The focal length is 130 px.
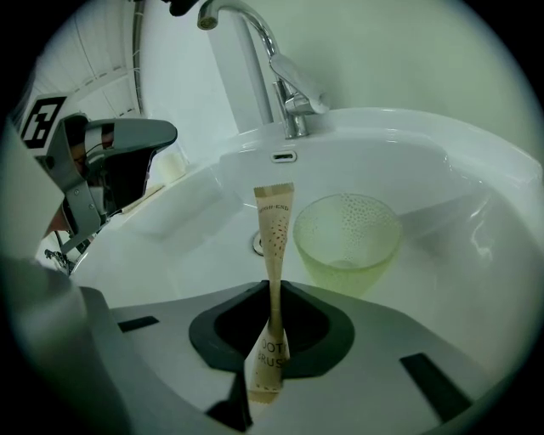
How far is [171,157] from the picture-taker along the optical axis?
350mm

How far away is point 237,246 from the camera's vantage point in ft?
0.839

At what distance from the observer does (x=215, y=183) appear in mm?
391

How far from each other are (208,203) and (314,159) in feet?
1.116

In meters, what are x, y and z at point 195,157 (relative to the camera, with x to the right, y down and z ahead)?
(-0.582, -0.452, 0.825)

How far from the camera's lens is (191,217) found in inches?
14.17

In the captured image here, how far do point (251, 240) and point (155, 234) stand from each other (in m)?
0.312

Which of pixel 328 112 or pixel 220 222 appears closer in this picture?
pixel 328 112

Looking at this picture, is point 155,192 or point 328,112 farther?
point 155,192

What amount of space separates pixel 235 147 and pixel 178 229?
1.077 feet

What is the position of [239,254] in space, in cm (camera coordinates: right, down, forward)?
(-6.7, 7.1, 24.0)

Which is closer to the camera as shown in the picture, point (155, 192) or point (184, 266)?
point (184, 266)

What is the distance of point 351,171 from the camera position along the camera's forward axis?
0.561 ft

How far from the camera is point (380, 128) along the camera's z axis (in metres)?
0.151

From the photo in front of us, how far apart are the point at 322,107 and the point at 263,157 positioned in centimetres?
14.3

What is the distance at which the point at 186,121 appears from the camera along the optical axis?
59.1cm

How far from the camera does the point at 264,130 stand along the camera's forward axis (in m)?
0.298

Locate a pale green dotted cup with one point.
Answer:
(347, 236)
